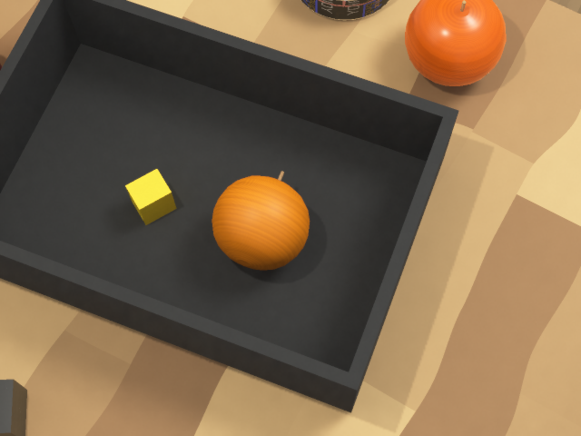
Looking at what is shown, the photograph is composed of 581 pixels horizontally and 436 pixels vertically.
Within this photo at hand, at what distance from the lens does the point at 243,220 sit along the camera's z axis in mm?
629

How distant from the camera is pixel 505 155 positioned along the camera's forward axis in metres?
0.72

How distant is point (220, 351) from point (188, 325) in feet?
0.14

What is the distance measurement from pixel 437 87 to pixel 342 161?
96 millimetres

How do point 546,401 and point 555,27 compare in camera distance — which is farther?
point 555,27

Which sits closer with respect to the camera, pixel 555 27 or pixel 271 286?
pixel 271 286

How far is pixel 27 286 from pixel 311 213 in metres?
0.20

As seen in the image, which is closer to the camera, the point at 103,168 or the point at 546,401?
the point at 546,401

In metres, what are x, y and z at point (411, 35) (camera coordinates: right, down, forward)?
(0.087, -0.131, 0.701)

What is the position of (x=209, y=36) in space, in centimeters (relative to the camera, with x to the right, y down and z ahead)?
(-5.6, -12.5, 66.9)

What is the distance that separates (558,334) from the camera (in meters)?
0.67

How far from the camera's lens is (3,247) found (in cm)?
61.4

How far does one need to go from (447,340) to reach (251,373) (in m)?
0.14

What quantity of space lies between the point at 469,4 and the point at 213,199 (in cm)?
22.8

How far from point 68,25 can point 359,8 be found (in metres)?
0.22

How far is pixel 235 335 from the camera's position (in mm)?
592

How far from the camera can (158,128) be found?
72.4cm

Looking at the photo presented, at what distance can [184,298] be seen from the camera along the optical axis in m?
0.68

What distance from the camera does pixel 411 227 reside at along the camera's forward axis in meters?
0.62

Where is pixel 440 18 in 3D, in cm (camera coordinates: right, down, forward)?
(10.6, -14.0, 68.4)

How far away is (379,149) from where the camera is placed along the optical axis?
0.72 meters
